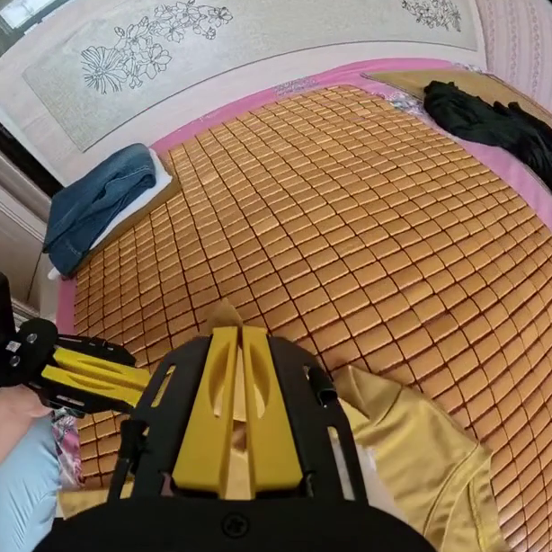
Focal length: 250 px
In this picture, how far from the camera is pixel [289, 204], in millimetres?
It's 354 millimetres away.
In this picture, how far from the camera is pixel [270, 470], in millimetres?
It's 52 millimetres away.
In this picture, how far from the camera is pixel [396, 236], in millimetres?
It's 295 millimetres away.
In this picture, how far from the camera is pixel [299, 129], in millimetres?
It's 474 millimetres away.
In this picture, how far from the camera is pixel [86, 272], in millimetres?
It's 384 millimetres away.
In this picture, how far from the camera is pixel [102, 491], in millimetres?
It's 169 millimetres away.
